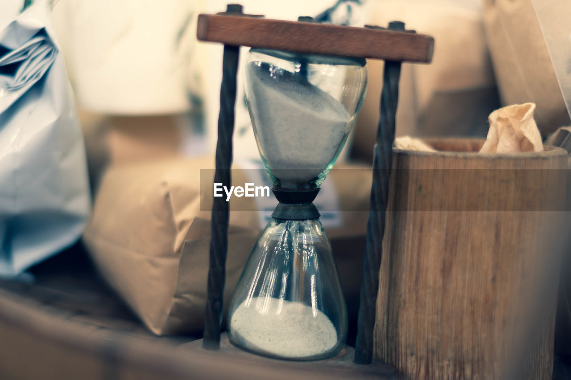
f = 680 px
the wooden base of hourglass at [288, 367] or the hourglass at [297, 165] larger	the hourglass
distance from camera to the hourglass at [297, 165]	31.4cm
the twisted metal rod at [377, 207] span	15.9cm
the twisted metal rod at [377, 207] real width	0.7cm
